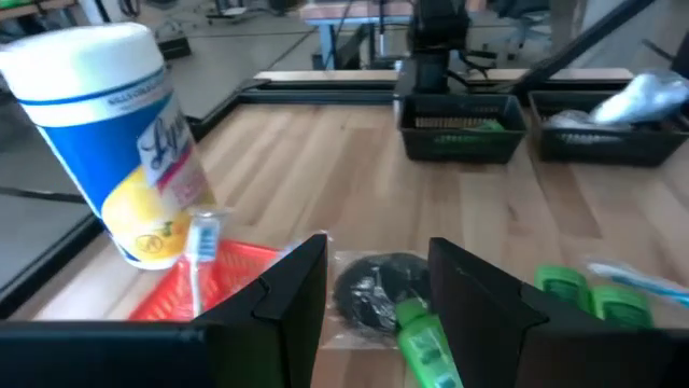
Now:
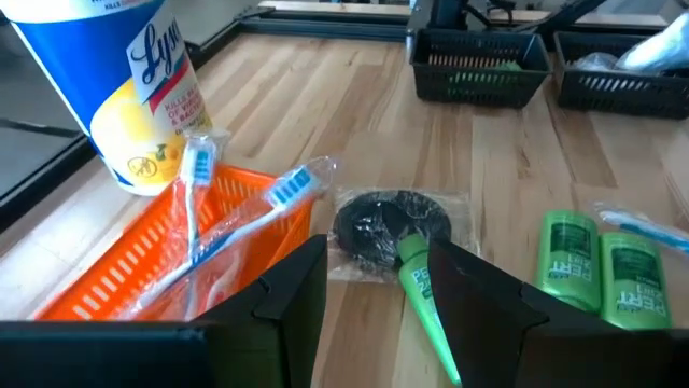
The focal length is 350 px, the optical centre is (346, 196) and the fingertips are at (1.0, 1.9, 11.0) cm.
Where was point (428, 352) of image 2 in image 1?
out of view
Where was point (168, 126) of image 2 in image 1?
[174, 205]
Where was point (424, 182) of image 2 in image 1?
[418, 243]
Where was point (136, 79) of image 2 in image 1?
[145, 166]
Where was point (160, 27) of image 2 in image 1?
[168, 119]
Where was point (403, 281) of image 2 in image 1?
[402, 347]
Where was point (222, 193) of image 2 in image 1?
[226, 267]
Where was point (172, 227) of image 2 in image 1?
[178, 305]
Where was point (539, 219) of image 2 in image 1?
[531, 275]
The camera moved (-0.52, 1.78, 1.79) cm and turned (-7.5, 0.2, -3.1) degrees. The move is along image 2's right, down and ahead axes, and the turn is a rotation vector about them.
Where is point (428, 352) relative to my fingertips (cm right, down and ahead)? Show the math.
Match in image 1: out of view, so can't triangulate
Depth ~ 22.6 cm
Right of the camera = (x - centre x) * depth / focal length = (428 - 346) * 22.6 / 350 = 5.3 cm
Down from the camera = (y - centre y) * depth / focal length = (352 - 196) * 22.6 / 350 = 10.1 cm
From the fingertips = (right, down, depth) - fingertips = (5.3, 10.1, 22.6) - (1.0, 1.9, 11.0) = (4.3, 8.2, 11.6) cm
Would the fingertips close on that exact spot? no
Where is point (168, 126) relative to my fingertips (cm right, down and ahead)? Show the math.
Match in image 1: (174, 205)
Lens distortion: small
With the camera's turn undone = (174, 205) rotated by (7.5, -0.2, 3.1) degrees = (172, 150)
Disparity in y = 150 - 126 = 24 px
Pixels from centre = 150 - 196 = -46 px
Depth = (focal length * move down - pixels from centre * move ahead) / disparity = (350 * 1.78 - (-46) * 1.79) / 24 = (623 - (-82.34)) / 24 = 705.34 / 24 = 29.4 cm
Right of the camera = (x - centre x) * depth / focal length = (168 - 346) * 29.4 / 350 = -15.0 cm
Down from the camera = (y - centre y) * depth / focal length = (126 - 196) * 29.4 / 350 = -5.9 cm
From the fingertips = (right, down, depth) - fingertips = (-15.0, -5.9, 29.4) - (1.0, 1.9, 11.0) = (-16.0, -7.8, 18.4) cm
Would the fingertips close on that exact spot? no
